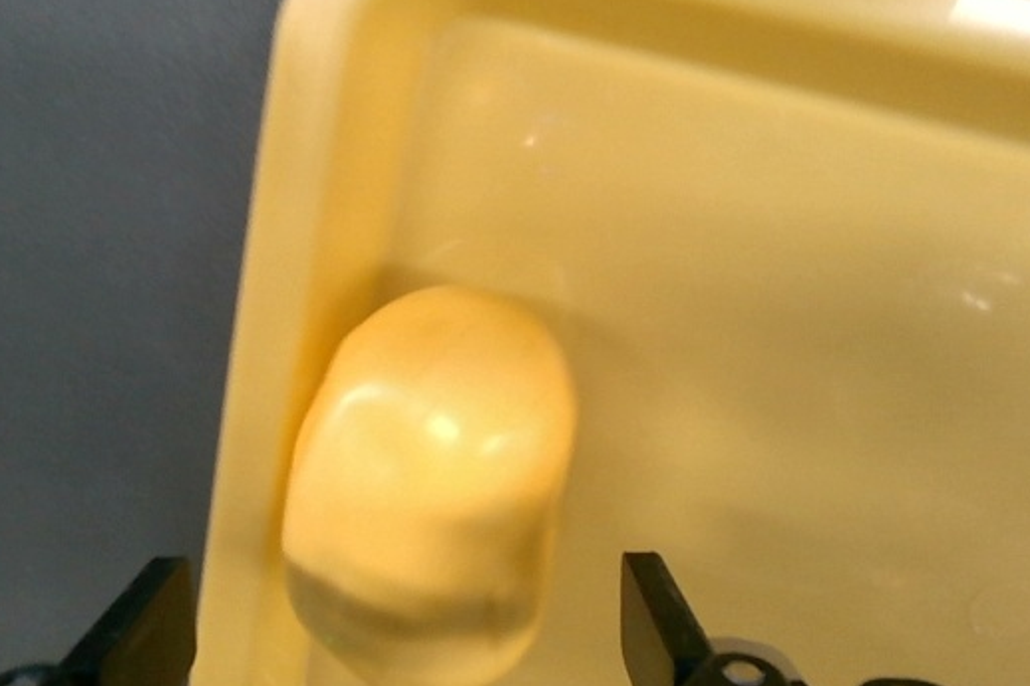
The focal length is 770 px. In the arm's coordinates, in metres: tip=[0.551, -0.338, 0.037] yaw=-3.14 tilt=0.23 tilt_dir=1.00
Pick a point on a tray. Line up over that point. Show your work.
Tray: at (772, 164)
Spot straight below the gripper: (409, 608)
Gap right in the image: about 0.076 m
Gap up in the image: about 0.089 m
Image right, in the arm's axes = (cos(yaw), sin(yaw)) = (cos(-3.14), sin(-3.14)) = (-1.000, -0.002)
Image up, in the arm's axes = (-sin(yaw), cos(yaw)) = (0.002, -1.000)
Move = gap right * image right + gap up * image up = 0.076 * (-1.000, -0.002) + 0.089 * (0.002, -1.000) = (-0.076, -0.089) m
New position = tip + move = (0.551, -0.338) + (-0.076, -0.089) = (0.475, -0.427) m
Distance to move = sqrt((-0.076)^2 + (-0.089)^2) = 0.117 m
Lined up to begin with (within 0.02 m)? 0.117 >= 0.02, so no
